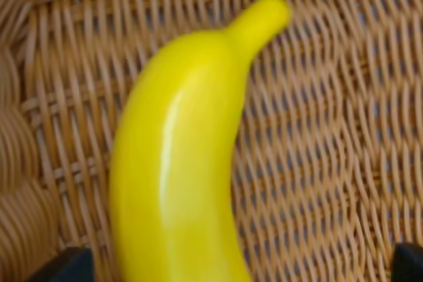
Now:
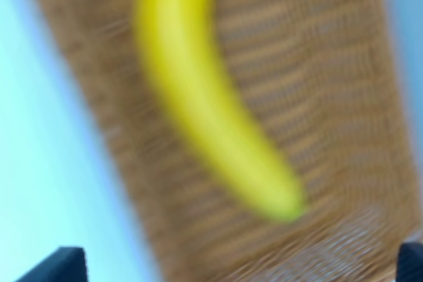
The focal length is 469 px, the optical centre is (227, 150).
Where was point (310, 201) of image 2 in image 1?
out of view
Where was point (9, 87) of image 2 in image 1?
out of view
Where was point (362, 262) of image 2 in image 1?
out of view
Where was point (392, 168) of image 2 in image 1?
out of view
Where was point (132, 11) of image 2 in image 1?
[102, 163]
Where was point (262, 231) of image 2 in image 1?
out of view
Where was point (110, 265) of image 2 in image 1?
out of view
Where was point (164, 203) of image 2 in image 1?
out of view
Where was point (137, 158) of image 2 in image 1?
out of view
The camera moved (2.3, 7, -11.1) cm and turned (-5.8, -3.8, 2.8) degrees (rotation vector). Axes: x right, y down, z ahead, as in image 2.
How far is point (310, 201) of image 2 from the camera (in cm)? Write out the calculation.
In image 1: out of view, so can't triangulate
Depth by eye ≈ 36.4 cm
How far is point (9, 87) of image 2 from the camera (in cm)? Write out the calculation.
In image 1: out of view, so can't triangulate
Depth by eye ≈ 26.4 cm
